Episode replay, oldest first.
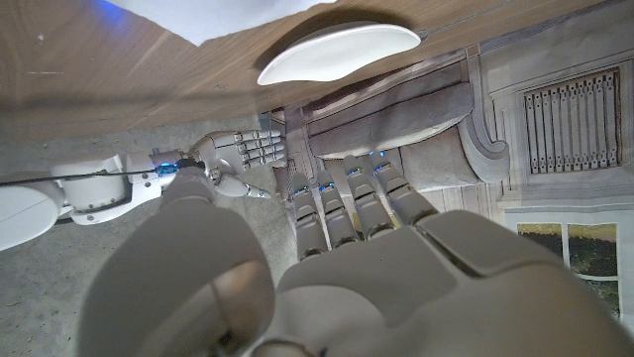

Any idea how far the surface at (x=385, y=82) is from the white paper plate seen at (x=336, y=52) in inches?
17.8 inches
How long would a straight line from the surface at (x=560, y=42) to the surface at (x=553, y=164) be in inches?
9.6 inches
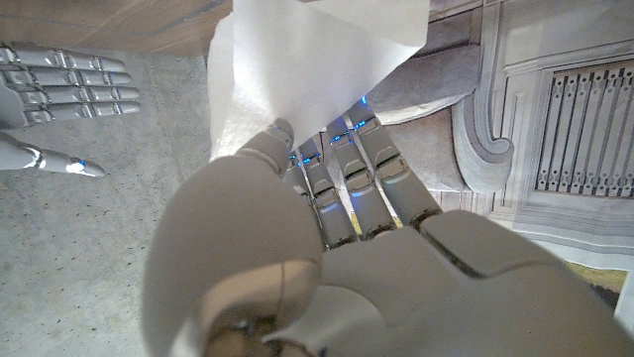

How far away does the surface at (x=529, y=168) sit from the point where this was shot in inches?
15.8 inches
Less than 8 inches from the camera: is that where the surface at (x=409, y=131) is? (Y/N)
N
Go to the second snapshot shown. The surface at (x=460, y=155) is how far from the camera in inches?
17.7 inches
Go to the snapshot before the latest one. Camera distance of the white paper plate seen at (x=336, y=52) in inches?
12.0 inches
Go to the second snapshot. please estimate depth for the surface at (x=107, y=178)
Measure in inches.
25.5 inches
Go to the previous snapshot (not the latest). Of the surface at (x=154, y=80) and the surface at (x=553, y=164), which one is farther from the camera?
the surface at (x=553, y=164)
